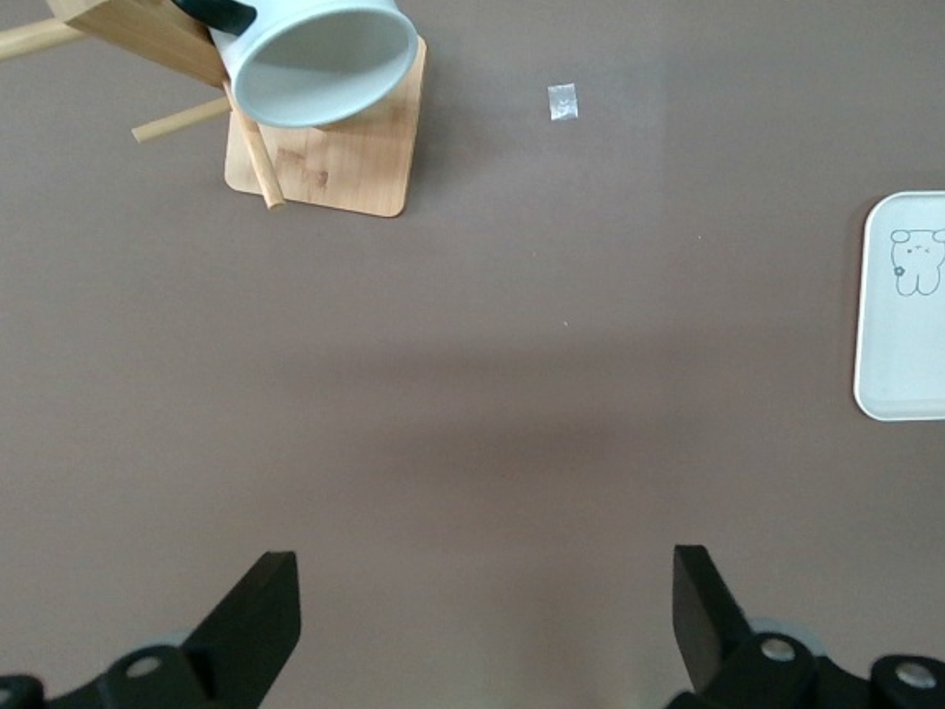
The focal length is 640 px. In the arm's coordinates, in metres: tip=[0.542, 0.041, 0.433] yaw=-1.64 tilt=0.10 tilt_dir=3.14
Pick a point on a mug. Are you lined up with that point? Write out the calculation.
Mug: pixel (297, 20)
Where the gripper would land: (515, 301)
Offset right in the image ≈ -0.084 m
Offset up in the image ≈ 0.171 m
Image right, in the arm's axes = (cos(yaw), sin(yaw)) = (cos(-1.64), sin(-1.64)) = (-0.069, -0.998)
Image up, in the arm's axes = (-sin(yaw), cos(yaw)) = (0.998, -0.069)
Move = offset right × image right + offset up × image up = -0.084 × (-0.069, -0.998) + 0.171 × (0.998, -0.069) = (0.176, 0.072) m
New position = tip + move = (0.542, 0.041) + (0.176, 0.072) = (0.718, 0.113) m
Distance to move = √(0.176² + 0.072²) = 0.190 m
Lined up (within 0.02 m)? 0.190 ≥ 0.02, so no
